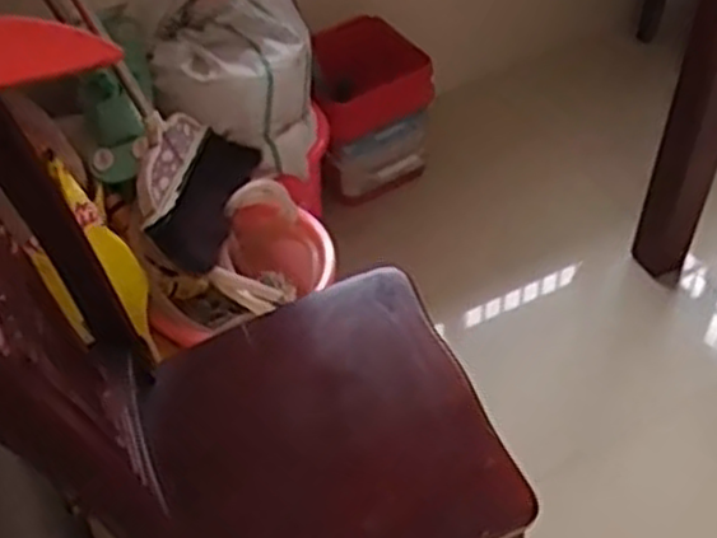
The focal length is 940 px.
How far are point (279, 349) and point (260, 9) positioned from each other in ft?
2.466

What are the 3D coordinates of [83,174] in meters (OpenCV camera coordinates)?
(-0.500, -0.171, 1.705)

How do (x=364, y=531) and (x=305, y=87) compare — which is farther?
(x=305, y=87)

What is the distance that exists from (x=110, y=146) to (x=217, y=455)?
68.9 cm

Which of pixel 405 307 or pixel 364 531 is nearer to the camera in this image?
pixel 364 531

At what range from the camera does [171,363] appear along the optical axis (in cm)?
132.1

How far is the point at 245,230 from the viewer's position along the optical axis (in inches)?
66.53

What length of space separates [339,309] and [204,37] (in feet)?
2.422

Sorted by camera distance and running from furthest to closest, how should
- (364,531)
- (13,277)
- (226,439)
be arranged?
(226,439) > (364,531) > (13,277)

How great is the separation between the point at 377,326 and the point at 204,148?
54.0 cm

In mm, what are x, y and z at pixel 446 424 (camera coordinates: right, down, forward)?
(110, 195, 1184)

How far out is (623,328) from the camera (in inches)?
78.01

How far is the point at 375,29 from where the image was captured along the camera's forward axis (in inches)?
78.74

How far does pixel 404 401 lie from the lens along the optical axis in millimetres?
1233

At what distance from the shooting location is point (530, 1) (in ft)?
7.853

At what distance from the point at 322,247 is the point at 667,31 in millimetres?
1376

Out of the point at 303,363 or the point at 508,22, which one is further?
the point at 508,22

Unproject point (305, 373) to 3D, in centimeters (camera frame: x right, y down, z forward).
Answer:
(-7.4, 14.4, 129.5)

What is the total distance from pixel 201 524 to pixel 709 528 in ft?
3.310

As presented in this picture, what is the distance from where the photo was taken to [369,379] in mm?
1273

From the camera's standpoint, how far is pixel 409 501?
1.112 metres

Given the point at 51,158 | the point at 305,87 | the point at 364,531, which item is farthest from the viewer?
the point at 305,87

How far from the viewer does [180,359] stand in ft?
4.347
